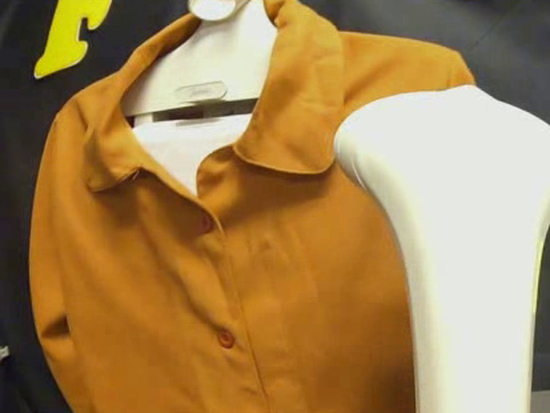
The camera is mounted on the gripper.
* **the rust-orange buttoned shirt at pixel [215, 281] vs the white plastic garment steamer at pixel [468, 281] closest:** white plastic garment steamer
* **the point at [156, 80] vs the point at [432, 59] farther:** point at [156, 80]
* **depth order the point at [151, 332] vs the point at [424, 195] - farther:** point at [151, 332]
